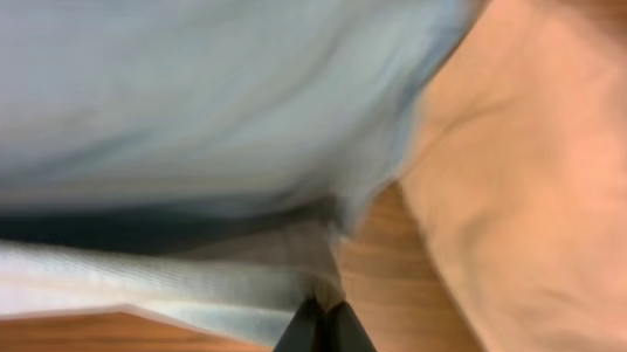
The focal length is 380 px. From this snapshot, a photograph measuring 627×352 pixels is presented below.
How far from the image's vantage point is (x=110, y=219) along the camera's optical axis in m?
0.309

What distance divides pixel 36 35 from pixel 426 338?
374mm

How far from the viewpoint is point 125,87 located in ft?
0.944

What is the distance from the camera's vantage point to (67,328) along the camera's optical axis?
1.109ft

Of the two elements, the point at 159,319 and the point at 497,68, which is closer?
the point at 497,68

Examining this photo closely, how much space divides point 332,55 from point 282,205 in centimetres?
11.2

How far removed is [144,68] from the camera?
28.4 cm

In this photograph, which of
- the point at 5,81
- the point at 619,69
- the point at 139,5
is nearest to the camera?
the point at 619,69

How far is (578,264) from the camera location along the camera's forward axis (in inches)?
9.10

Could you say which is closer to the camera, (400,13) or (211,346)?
(400,13)

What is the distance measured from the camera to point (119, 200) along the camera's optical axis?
0.305 meters

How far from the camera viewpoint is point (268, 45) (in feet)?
0.869

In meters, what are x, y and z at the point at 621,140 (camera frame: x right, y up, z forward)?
(0.187, 0.021, 0.223)

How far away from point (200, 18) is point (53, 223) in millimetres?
209

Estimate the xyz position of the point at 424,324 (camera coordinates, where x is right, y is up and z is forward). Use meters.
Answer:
(0.082, -0.110, 0.277)

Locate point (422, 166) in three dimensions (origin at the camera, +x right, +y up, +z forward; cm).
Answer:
(7.5, 0.6, 25.9)

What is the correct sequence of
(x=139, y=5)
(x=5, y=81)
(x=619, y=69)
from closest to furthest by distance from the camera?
(x=619, y=69)
(x=139, y=5)
(x=5, y=81)

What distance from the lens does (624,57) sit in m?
0.218

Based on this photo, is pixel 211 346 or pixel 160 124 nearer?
pixel 160 124

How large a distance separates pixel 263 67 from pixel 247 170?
7.5cm

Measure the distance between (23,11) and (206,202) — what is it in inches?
7.95

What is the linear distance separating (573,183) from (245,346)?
0.269m

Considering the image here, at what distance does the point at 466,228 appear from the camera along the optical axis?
26.1 centimetres
